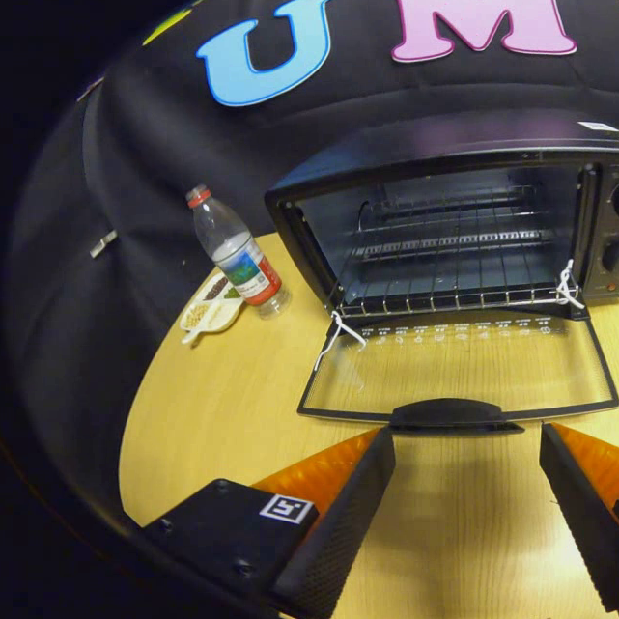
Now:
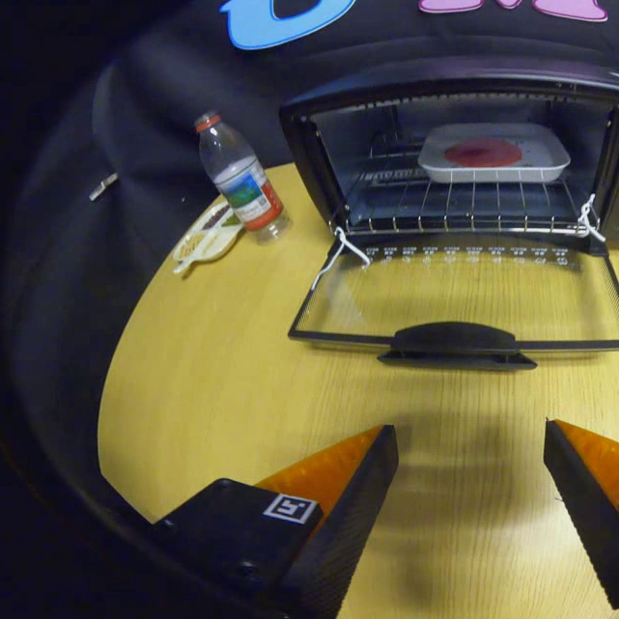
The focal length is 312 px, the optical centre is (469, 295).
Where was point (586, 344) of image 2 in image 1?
[571, 409]
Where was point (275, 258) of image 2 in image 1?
[278, 333]
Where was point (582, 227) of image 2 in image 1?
[562, 296]
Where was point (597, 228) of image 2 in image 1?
[576, 294]
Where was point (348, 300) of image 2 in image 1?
[348, 379]
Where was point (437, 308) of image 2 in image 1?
[431, 384]
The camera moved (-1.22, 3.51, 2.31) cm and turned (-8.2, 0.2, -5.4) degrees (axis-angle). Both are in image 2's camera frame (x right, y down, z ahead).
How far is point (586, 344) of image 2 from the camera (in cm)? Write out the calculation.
Same point in image 1: (571, 409)
Lens distortion: too large to triangulate
Depth ≈ 19.3 cm
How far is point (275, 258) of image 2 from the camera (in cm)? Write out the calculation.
Same point in image 1: (278, 333)
Lens distortion: too large to triangulate
Depth ≈ 32.7 cm
